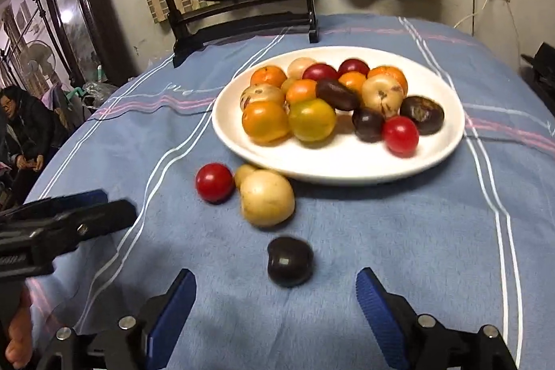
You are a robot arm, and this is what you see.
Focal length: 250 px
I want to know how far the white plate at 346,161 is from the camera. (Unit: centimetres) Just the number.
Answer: 19.2
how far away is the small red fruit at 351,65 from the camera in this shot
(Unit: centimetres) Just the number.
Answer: 23.3
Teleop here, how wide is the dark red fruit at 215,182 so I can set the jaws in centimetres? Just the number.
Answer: 3.1
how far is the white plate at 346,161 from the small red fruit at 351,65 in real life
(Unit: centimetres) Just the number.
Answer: 13.0
